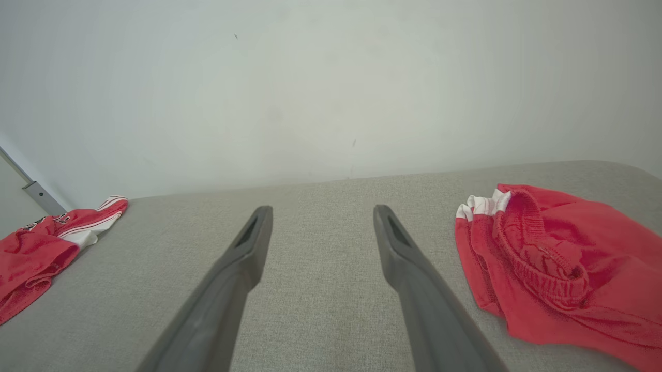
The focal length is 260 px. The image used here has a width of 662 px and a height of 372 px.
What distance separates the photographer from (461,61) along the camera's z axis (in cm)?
40.9

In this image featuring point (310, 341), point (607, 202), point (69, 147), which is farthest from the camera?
point (69, 147)

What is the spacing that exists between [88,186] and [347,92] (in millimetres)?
877

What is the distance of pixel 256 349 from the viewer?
8.55 inches

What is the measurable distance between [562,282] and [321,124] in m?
0.437

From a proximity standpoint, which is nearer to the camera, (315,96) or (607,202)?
(607,202)

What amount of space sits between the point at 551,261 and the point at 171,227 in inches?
18.30

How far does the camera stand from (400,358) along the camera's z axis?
0.627 feet

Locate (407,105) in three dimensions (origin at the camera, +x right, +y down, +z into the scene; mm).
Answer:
(143, -146, 466)

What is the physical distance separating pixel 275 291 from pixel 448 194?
0.247 metres

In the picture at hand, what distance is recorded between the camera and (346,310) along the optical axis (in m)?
0.228

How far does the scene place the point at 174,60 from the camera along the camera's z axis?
0.496 metres

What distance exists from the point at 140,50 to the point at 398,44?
1.657 feet

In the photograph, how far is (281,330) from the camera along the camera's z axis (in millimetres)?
226

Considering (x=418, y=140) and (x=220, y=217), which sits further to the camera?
(x=418, y=140)

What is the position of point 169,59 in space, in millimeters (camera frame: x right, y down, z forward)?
(-323, -252, 498)

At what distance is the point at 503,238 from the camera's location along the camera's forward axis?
0.210 metres

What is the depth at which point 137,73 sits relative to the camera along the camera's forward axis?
20.75 inches

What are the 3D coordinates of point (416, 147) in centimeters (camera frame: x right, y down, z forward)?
(17.4, -7.5, 50.9)

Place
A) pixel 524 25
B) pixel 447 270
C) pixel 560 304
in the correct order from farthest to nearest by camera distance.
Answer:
1. pixel 524 25
2. pixel 447 270
3. pixel 560 304

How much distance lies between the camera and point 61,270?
0.369 metres

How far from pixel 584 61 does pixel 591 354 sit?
43.3 centimetres
